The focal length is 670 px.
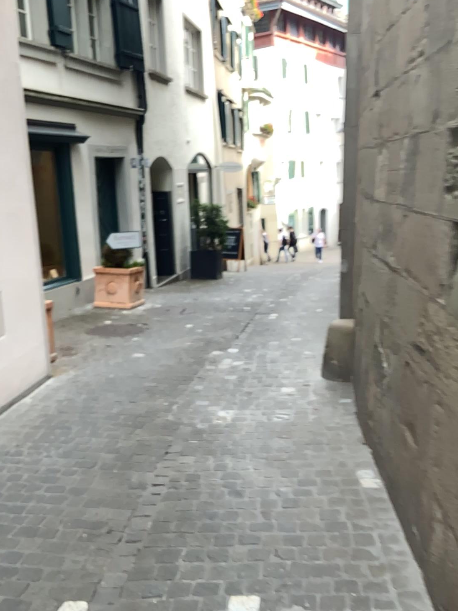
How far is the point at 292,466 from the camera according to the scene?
12.0ft

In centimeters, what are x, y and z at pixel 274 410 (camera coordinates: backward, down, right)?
(-472, 73, 31)

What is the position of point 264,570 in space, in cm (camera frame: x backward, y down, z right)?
(-270, 106, 14)

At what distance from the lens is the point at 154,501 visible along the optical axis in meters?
3.33

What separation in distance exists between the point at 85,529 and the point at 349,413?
83.7 inches

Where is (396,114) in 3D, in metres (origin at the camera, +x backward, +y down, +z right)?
(-3.04, -0.86, 0.75)

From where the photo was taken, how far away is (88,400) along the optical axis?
196 inches

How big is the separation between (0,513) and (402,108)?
2.64 m

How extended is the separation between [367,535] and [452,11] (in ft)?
6.85

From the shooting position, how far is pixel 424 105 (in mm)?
2495

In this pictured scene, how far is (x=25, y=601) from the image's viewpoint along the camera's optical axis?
8.33ft

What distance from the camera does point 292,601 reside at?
2.47 metres

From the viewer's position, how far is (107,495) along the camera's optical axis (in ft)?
11.2

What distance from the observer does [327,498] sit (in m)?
3.28

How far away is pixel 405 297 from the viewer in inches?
117

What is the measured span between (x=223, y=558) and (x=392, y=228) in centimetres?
166
